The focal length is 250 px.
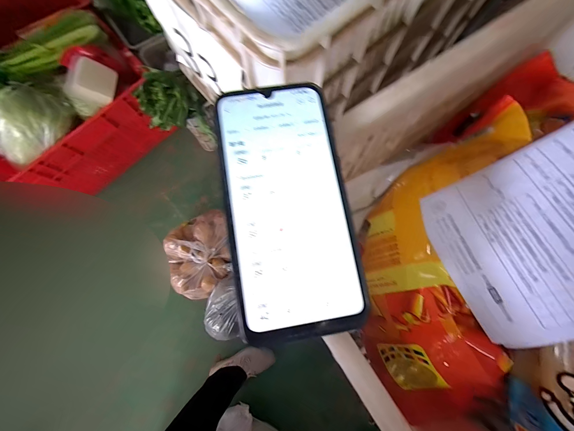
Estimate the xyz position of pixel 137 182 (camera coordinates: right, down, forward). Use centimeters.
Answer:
(-71.9, -15.8, 118.9)

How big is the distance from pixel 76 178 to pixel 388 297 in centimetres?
113.2

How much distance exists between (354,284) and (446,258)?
0.489ft

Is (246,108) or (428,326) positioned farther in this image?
(428,326)

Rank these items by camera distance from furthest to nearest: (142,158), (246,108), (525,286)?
(142,158), (525,286), (246,108)

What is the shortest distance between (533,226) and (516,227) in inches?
0.40

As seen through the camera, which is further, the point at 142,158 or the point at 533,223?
the point at 142,158

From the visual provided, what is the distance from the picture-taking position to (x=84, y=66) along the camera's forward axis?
777mm

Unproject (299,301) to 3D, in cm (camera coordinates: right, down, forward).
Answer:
(0.7, 4.9, 14.0)

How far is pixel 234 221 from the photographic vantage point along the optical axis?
0.145 meters

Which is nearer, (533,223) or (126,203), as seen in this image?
(533,223)

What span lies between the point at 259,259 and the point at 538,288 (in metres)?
0.213

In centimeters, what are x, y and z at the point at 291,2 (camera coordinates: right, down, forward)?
(0.5, -23.6, 27.3)

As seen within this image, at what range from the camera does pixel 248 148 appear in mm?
157

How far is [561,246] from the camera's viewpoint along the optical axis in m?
0.182

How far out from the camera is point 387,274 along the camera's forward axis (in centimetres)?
27.5

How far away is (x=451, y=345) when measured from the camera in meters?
0.230

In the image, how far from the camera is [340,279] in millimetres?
143

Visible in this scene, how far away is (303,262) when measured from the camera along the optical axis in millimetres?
145

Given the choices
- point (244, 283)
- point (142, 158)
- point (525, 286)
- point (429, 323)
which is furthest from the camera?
point (142, 158)

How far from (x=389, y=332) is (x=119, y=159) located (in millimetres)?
1141

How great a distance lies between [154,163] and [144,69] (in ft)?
1.458

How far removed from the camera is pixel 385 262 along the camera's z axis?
10.99 inches
